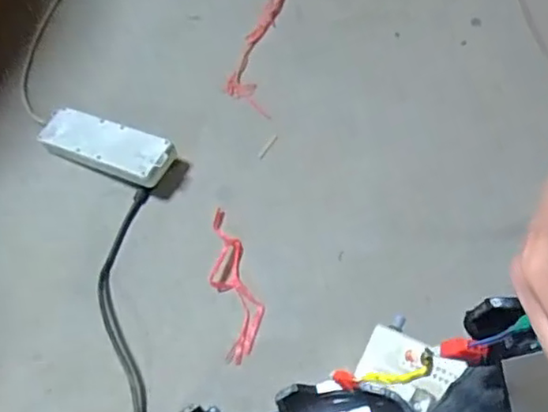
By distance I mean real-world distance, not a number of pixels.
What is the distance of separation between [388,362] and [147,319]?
0.358 m

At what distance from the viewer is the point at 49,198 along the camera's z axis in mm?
1001

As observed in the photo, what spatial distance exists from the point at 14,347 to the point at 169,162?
1.110 ft

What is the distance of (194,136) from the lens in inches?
38.72

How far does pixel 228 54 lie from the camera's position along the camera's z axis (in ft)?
4.011

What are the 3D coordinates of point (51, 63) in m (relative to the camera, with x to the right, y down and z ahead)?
(-0.406, -0.261, 1.153)

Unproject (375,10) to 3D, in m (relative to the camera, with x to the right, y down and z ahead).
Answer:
(0.195, -0.373, 1.151)

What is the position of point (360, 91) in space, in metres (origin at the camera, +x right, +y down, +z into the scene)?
(0.152, -0.200, 1.050)

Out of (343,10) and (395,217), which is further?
(343,10)

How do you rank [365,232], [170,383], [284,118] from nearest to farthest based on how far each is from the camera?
1. [170,383]
2. [365,232]
3. [284,118]

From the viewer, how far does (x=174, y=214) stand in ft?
3.091

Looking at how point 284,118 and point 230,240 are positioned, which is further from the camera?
point 284,118

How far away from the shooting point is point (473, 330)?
1.229ft

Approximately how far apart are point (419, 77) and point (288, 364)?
55.0 cm

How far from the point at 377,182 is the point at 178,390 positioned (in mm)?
420

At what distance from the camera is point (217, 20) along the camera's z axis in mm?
1169

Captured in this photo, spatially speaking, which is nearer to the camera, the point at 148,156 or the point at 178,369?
the point at 178,369

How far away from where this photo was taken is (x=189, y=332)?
0.844 metres

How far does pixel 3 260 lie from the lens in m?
0.951

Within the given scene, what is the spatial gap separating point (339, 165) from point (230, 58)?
1.305ft

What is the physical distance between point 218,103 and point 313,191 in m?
0.234

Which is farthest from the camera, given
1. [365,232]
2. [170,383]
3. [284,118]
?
[284,118]

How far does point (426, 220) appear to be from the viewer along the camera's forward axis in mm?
893
